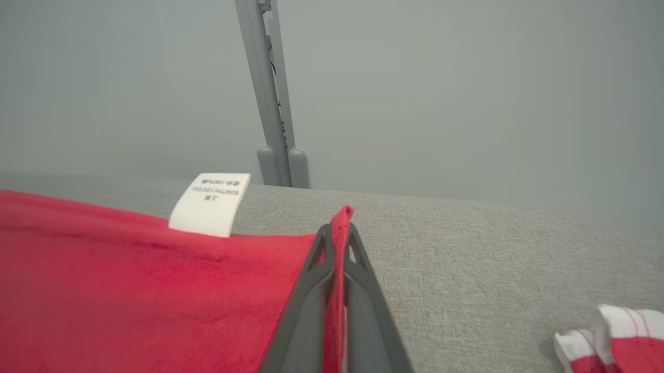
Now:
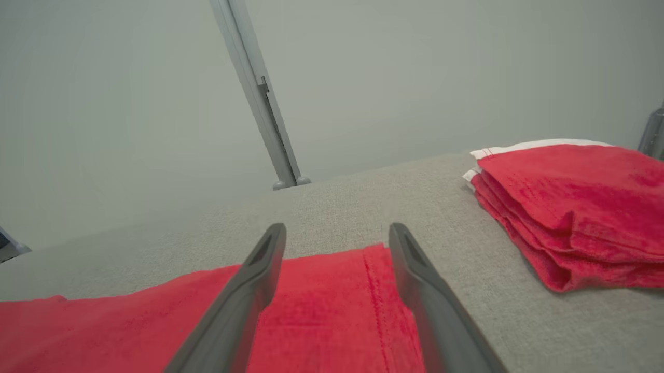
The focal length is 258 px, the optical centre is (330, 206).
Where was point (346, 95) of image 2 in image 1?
[382, 55]
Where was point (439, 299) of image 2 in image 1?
on the gripper
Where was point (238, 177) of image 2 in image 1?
[216, 127]
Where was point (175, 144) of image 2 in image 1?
[138, 64]
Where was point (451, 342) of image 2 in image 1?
on the gripper
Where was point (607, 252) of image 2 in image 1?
out of view
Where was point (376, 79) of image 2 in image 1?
[433, 43]
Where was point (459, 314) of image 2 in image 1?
on the gripper
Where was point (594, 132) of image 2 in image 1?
out of view
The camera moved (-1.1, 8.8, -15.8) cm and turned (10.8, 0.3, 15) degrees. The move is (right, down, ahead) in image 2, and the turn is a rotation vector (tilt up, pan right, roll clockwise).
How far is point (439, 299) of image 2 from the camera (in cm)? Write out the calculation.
Match in image 1: it moves with the camera, so can't triangulate
Estimated depth ≈ 7.1 cm
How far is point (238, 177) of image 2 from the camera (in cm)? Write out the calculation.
Match in image 1: (216, 127)
Lens distortion: small
With the camera's turn undone = (216, 127) rotated by (-10.8, -0.3, -15) degrees = (208, 208)
Shift in y = 208 - 177 = 31 px
Pixels from centre = 208 - 206 = 2 px
Depth = (focal length × move down - pixels from centre × move ahead) / shift = (258 × 8.8 - 2 × (-15.8)) / 31 = (2270.4 - (-31.6)) / 31 = 2302 / 31 = 74.3 cm
